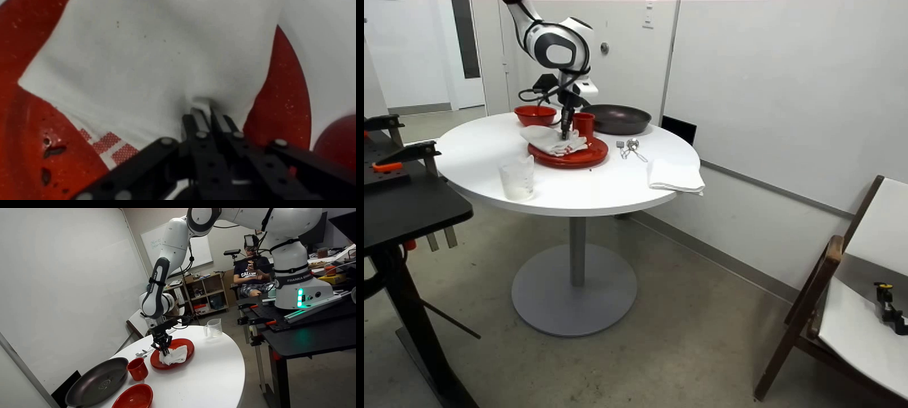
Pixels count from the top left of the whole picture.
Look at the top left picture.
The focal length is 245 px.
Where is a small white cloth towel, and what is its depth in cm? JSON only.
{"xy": [146, 60], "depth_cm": 17.2}
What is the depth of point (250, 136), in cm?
20.2
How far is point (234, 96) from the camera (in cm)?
16.9
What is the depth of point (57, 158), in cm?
19.0
